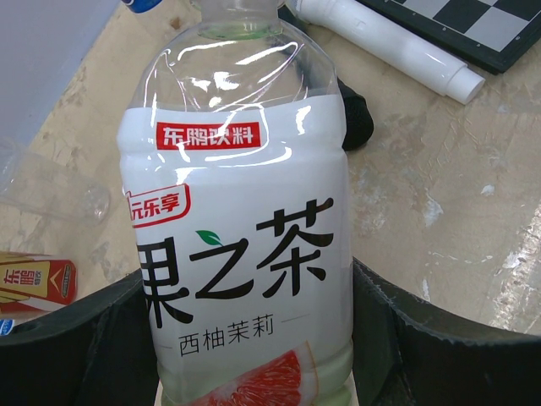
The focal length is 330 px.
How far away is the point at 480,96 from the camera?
297mm

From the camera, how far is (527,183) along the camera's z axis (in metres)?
0.264

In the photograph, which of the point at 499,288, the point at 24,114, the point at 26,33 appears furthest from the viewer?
the point at 24,114

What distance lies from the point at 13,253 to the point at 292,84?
15.10 inches

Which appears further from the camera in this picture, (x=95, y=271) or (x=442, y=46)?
(x=95, y=271)

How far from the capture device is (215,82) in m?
0.087

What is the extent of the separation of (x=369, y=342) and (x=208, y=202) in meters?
0.065

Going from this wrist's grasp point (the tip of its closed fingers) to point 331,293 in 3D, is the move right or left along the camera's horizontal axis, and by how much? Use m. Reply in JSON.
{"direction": "right", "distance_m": 0.025}

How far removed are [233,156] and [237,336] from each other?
5.2 cm

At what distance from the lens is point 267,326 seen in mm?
95

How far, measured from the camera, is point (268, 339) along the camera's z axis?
3.78 inches

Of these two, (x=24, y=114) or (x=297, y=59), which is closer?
(x=297, y=59)

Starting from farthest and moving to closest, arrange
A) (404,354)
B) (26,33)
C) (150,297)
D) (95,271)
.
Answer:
(26,33)
(95,271)
(150,297)
(404,354)

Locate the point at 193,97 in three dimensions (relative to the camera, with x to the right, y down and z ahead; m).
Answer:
(-0.021, -0.028, 0.086)

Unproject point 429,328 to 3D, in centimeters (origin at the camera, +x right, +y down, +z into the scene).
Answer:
(3.3, 2.6, 6.9)

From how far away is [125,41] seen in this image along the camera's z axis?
0.502 meters

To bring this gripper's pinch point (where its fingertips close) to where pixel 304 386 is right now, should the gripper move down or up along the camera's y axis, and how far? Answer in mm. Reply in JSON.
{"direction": "down", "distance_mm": 32}

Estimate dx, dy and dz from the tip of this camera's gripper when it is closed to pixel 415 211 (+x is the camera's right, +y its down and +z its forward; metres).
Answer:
(0.130, -0.020, 0.139)

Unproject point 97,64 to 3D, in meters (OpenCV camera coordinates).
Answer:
(-0.278, -0.220, 0.509)

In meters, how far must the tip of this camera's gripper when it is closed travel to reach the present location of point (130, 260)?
0.279

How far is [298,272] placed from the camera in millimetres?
92

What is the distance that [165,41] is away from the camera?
468 mm

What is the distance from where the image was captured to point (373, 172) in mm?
310

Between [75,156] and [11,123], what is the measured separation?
0.488 feet

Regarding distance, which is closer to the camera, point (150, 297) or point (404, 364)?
point (404, 364)

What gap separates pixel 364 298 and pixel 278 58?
0.077 metres

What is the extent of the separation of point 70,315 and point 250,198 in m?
0.053
